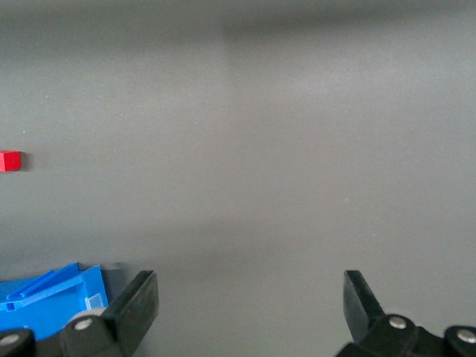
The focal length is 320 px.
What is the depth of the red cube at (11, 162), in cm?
59.4
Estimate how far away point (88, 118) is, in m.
0.603
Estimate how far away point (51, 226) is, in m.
0.641
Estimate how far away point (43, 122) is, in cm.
60.9
